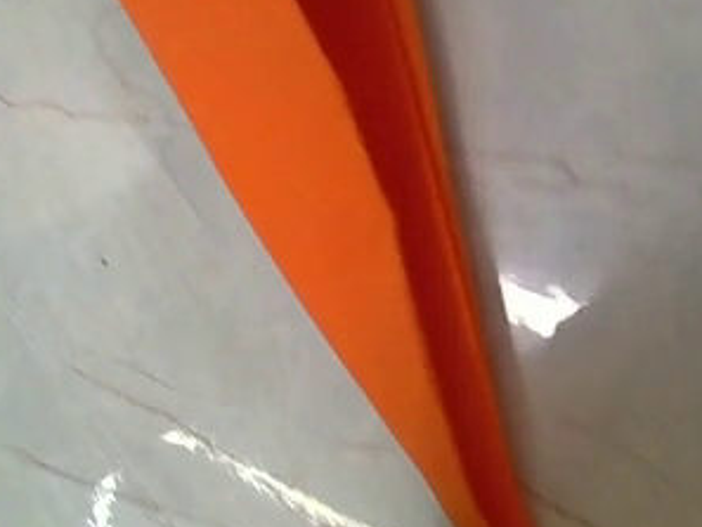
**Question:** Say how far the spot at pixel (98, 8) is from the spot at pixel (296, 126). In cm, please. Answer in a sentence.
**Answer:** They're about 2.6 centimeters apart.

**Question:** Say how far the spot at pixel (275, 483) is from the spot at pixel (471, 438). In cm, please. Answer in a sentence.
**Answer:** They're about 2.8 centimeters apart.

**Question:** Say how far the spot at pixel (183, 490) is from the spot at pixel (530, 334). In cm, please. Answer in a sentence.
**Answer:** They're about 5.3 centimeters apart.

**Question:** In this picture, how far from the camera is the spot at pixel (275, 483) (cm)? Tell me briefly.
**Answer:** Roughly 10.1 centimeters.

**Question:** Report the depth value at the spot at pixel (183, 490). In cm, please. Tell me briefly.
**Answer:** 11.1 centimeters, roughly.

